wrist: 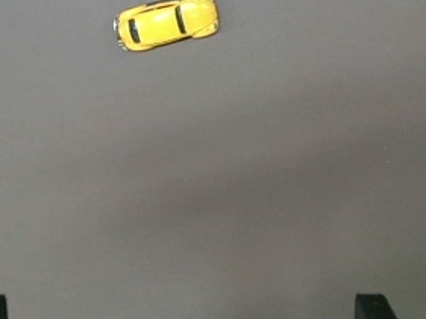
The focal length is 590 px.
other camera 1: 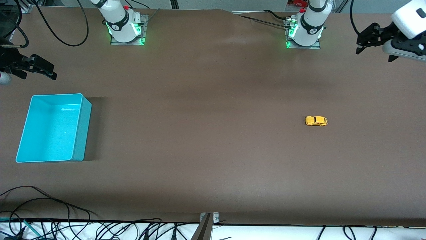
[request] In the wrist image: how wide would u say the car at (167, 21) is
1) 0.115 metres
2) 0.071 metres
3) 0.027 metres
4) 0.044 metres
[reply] 4
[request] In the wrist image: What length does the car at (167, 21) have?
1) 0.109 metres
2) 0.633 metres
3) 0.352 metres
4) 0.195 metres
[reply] 1
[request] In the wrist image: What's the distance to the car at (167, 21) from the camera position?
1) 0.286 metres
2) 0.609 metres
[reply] 2
